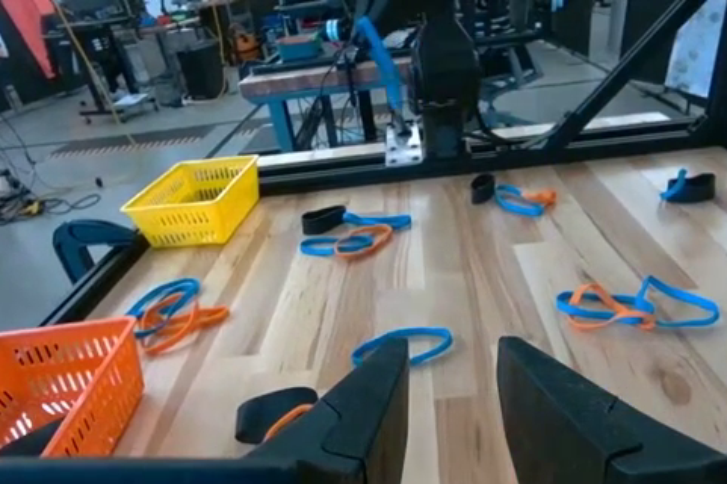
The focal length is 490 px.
How far to the side of the end effector does the orange basket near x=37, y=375 lie? Tell me briefly. Just about 28.5cm left.
Would the orange basket remain out ahead of the end effector after it moves 13cm forward? yes
In its own camera frame, must the tool tip rise or drop to point straight at the orange basket? Tell me briefly. Go down.
